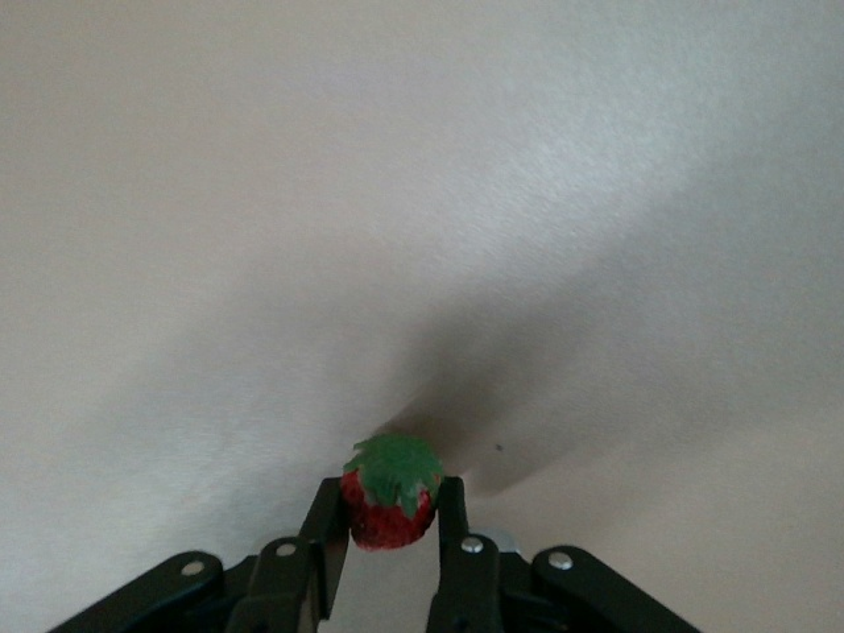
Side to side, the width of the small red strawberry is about 1.1 inches.
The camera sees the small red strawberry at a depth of 5.5 inches.
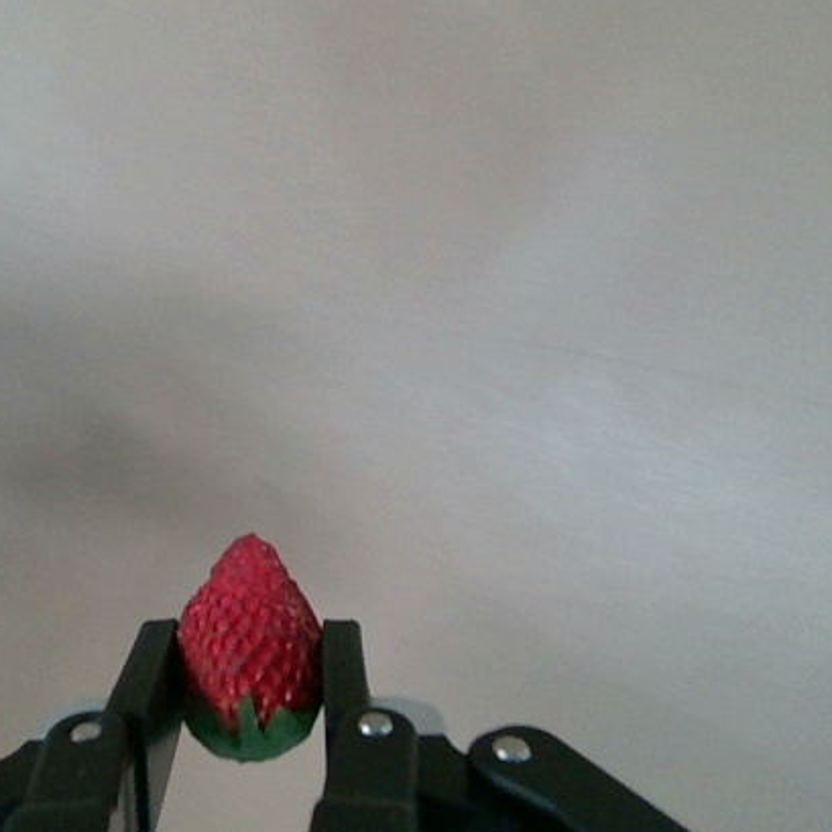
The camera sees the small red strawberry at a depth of 5.5 inches.
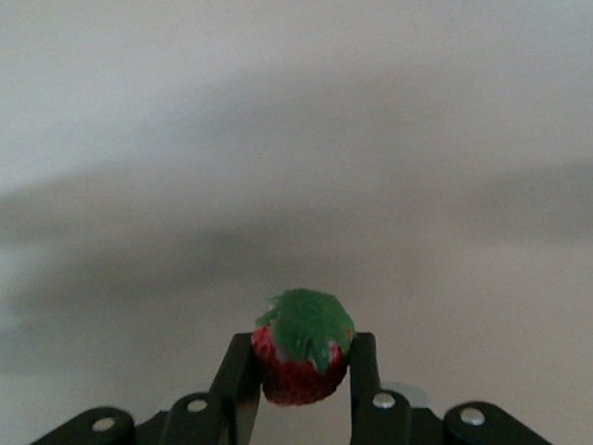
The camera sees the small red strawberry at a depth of 5.6 inches.
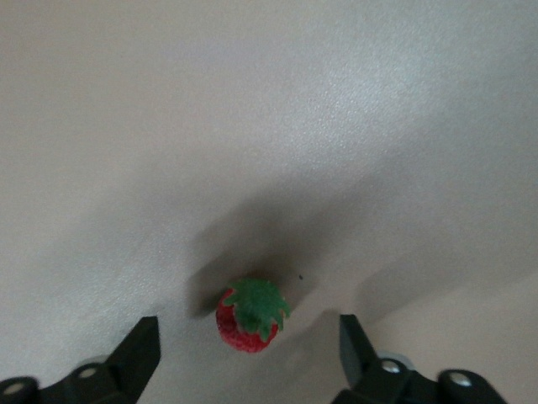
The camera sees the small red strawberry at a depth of 5.5 inches.
